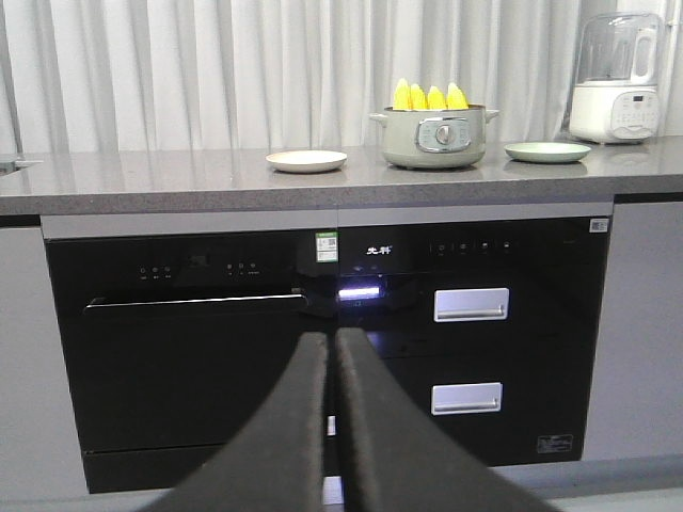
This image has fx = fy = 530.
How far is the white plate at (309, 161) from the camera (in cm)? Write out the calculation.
Physical size: about 17.2 cm
Endpoints: (268, 161), (344, 161)
Size in pixels = 344 - 268 = 76 px
Distance = focal length * physical size / size in pixels = 530 * 17.2 / 76 = 119.9 cm
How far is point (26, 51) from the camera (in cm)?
153.9
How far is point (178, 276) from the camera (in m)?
1.097
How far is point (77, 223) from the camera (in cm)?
104.9
